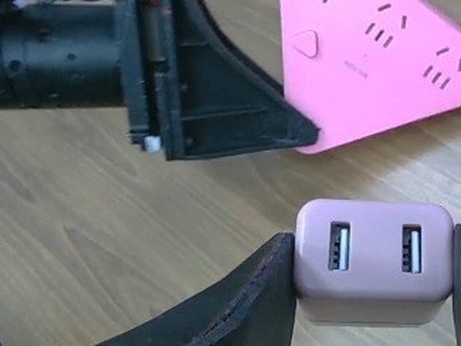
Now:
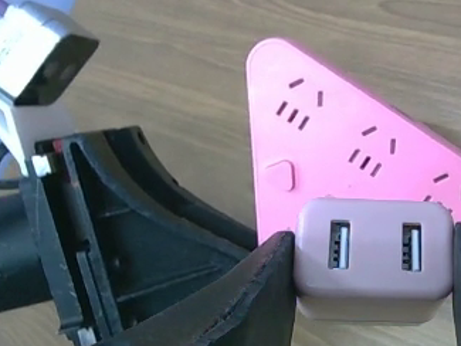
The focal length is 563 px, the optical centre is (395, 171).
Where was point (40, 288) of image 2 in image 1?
moved
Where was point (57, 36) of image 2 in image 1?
moved
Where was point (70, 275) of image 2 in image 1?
moved
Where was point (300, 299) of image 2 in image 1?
on the gripper
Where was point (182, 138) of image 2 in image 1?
hidden
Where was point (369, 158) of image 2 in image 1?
moved
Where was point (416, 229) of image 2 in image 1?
moved
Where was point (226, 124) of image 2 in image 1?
hidden
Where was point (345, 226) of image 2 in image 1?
moved
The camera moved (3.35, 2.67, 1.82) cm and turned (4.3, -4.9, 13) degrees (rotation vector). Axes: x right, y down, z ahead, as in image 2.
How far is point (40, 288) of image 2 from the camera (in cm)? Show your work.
In image 1: it moved, so can't triangulate
Estimated depth: about 25.9 cm
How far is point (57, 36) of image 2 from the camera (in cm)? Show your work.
In image 1: it moved, so can't triangulate
Estimated depth: about 24.0 cm
